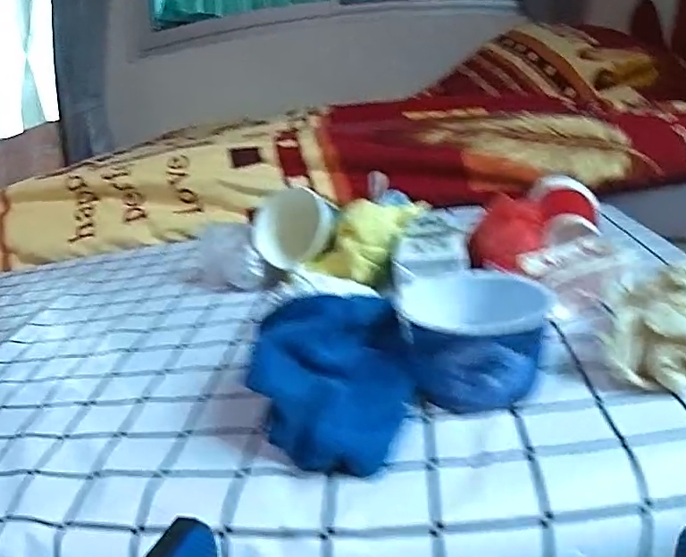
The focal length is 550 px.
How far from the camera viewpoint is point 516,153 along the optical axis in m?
0.708

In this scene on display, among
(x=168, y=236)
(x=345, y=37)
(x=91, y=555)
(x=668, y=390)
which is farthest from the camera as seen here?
(x=345, y=37)

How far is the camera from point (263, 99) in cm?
213.5

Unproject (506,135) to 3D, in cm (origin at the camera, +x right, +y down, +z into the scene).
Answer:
(22.2, -20.9, 73.6)

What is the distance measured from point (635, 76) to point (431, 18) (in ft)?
3.116

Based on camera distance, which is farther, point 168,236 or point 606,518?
point 168,236

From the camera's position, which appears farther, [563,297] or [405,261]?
[405,261]

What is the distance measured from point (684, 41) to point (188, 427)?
183.2cm

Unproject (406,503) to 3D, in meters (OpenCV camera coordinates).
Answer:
(0.025, 0.095, 0.216)

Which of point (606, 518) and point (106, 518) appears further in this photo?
point (106, 518)

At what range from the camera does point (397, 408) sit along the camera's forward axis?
0.259m

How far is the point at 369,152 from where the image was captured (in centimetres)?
73.2

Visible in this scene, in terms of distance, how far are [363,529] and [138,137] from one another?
2.290 metres

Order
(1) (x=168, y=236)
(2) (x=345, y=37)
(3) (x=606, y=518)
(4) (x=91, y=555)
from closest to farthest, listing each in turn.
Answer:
1. (3) (x=606, y=518)
2. (4) (x=91, y=555)
3. (1) (x=168, y=236)
4. (2) (x=345, y=37)

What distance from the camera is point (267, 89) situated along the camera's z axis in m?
2.123

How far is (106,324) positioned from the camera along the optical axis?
0.480 metres

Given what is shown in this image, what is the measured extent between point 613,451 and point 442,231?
0.274m

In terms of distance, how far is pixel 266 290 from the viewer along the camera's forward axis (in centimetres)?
50.0

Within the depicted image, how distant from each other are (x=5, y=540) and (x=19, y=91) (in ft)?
11.834

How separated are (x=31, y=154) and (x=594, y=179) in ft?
10.491

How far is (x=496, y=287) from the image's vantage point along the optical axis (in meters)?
0.312

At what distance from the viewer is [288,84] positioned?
2113 millimetres

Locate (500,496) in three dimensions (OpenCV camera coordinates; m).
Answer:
(0.065, 0.091, 0.209)
